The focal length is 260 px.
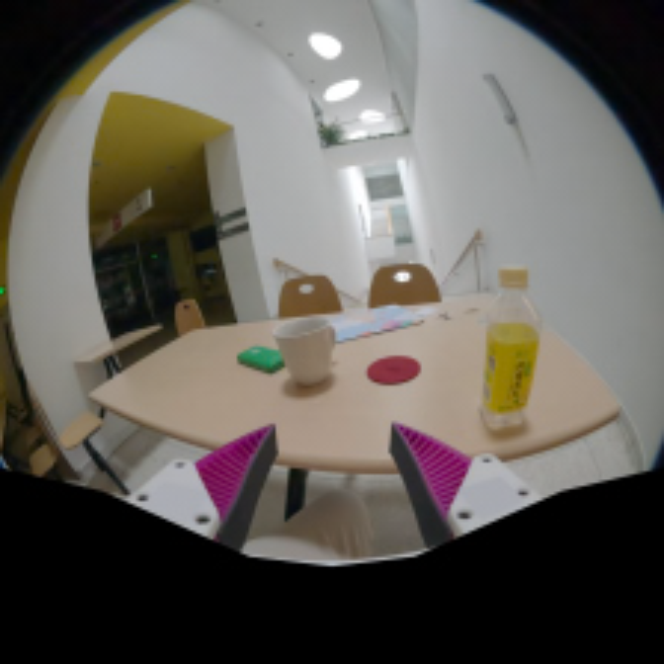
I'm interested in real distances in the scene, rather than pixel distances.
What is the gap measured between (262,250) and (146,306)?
571.1cm

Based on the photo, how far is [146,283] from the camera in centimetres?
656.7

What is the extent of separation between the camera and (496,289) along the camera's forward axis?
329.1 centimetres

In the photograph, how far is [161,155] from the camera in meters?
2.77

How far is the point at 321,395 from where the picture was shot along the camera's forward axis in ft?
1.27

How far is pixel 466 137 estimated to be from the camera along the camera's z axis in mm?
2443

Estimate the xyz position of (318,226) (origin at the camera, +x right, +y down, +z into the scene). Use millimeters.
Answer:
(-307, -2351, 5530)

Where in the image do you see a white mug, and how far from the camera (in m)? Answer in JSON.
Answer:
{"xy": [309, 354], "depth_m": 0.389}

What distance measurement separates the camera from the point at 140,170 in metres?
2.83

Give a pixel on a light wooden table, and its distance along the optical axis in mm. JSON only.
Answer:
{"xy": [208, 401], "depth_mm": 416}

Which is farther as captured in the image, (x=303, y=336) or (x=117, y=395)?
(x=117, y=395)

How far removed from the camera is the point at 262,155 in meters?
3.61

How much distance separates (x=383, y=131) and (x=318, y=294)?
22.479 feet

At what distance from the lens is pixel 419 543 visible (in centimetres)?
63.8

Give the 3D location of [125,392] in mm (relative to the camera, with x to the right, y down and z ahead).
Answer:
(-533, 160, 493)

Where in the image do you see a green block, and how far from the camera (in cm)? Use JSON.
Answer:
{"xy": [262, 360], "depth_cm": 51.5}

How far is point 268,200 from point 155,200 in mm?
3255

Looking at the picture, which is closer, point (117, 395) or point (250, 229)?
point (117, 395)

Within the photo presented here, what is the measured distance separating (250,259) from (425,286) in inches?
123.87

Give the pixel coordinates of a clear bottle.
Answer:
(511, 348)

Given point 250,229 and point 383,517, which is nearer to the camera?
point 383,517

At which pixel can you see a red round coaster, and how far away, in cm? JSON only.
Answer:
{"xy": [395, 372], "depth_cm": 40.5}
